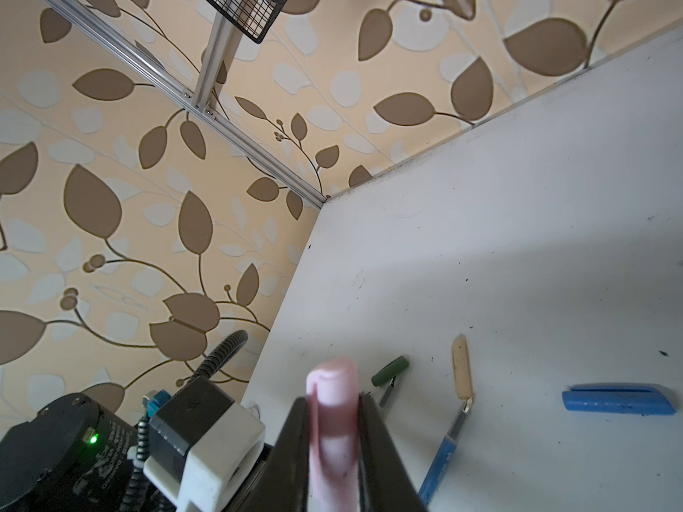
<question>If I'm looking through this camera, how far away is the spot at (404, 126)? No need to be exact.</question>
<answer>Roughly 58 centimeters</answer>
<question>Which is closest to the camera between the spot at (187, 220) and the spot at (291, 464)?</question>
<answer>The spot at (291, 464)</answer>
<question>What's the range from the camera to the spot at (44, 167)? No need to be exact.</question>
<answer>Roughly 57 centimeters</answer>
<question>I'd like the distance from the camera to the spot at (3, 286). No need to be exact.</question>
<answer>Roughly 53 centimeters</answer>
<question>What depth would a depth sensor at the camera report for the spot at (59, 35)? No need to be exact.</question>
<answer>Roughly 60 centimeters</answer>
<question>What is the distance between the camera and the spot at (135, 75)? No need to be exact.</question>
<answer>Roughly 68 centimeters</answer>
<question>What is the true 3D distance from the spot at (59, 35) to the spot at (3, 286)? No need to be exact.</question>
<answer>Roughly 52 centimeters</answer>
